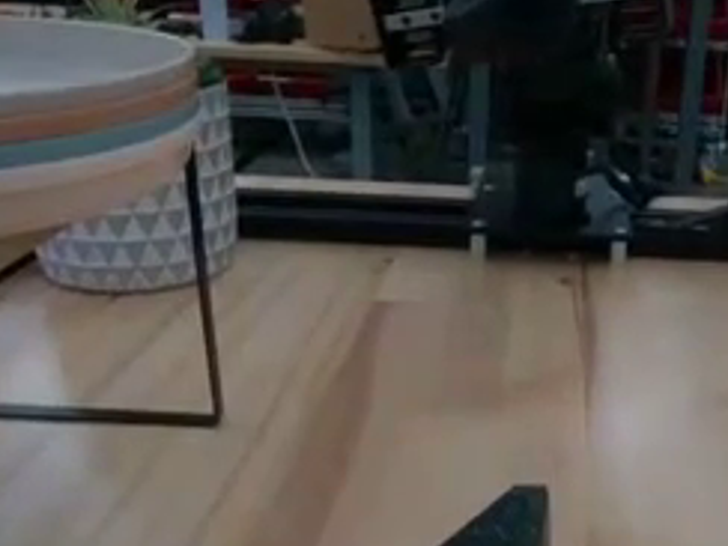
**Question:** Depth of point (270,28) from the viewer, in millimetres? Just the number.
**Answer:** 3124

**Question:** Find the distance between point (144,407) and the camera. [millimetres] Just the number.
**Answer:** 527

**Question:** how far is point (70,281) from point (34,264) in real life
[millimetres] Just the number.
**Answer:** 64

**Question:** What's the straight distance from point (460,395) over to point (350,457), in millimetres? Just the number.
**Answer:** 85

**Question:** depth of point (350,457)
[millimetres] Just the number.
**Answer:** 470

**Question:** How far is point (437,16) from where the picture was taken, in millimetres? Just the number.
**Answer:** 606

